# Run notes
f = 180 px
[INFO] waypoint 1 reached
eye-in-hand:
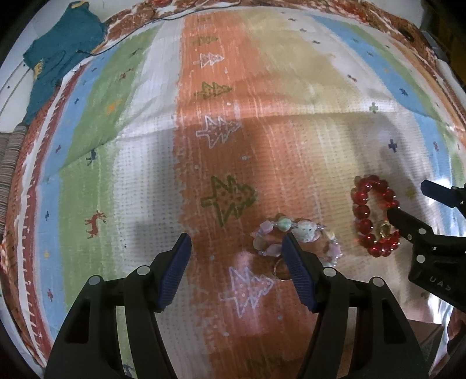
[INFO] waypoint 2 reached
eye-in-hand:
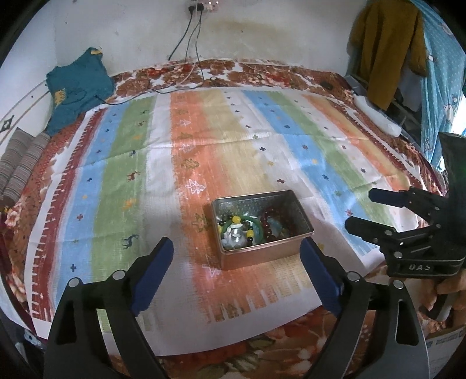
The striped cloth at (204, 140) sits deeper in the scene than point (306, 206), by four inches.
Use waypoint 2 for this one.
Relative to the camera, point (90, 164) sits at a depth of fourteen inches.
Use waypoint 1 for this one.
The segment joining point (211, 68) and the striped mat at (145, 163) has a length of six inches.
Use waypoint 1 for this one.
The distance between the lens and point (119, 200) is five inches.
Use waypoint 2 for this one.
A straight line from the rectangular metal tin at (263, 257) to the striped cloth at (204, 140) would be thirteen inches long.
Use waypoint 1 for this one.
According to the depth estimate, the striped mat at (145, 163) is six inches from the camera.
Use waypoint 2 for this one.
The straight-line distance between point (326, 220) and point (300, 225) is four inches.
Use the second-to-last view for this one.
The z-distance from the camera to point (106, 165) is six inches.
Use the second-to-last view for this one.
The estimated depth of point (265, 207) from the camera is five inches.
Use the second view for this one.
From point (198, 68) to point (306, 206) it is thirty-seven inches.
